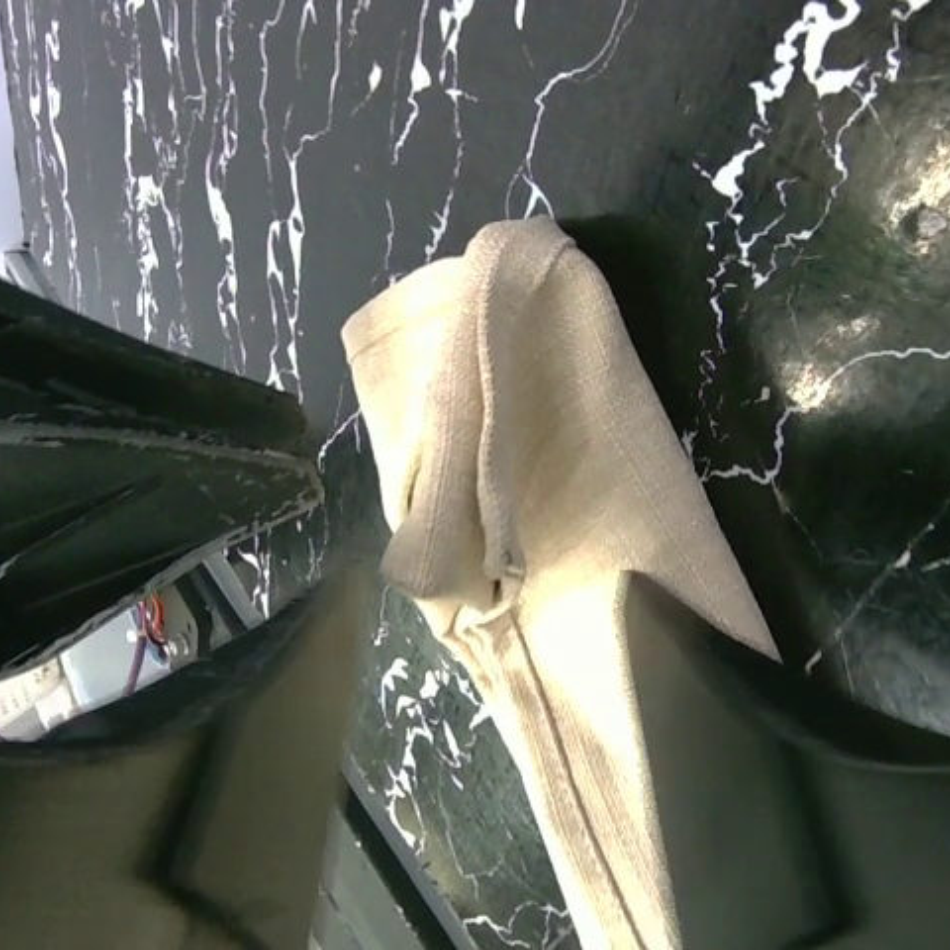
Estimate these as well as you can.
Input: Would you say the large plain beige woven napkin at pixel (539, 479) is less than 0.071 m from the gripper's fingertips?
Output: yes
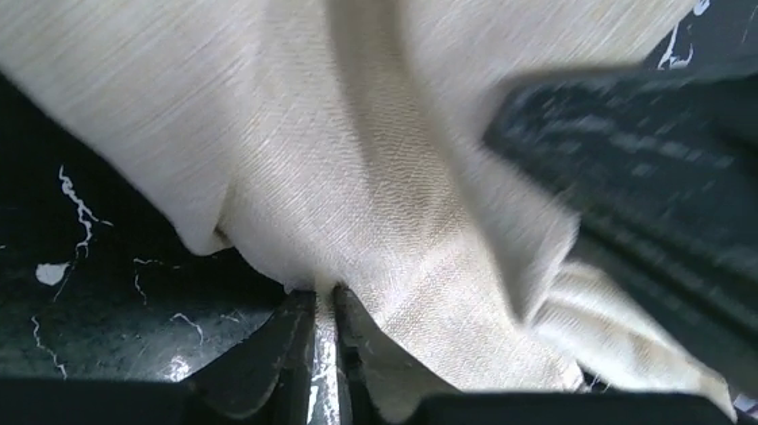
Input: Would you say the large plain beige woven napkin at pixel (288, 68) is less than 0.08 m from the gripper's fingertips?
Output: yes
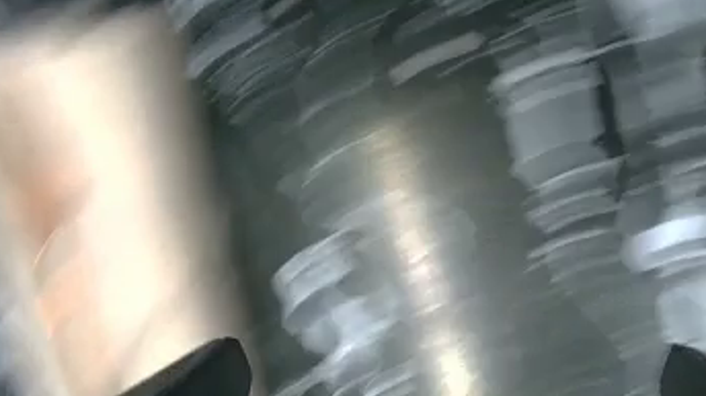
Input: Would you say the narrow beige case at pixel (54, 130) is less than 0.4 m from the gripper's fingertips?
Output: yes
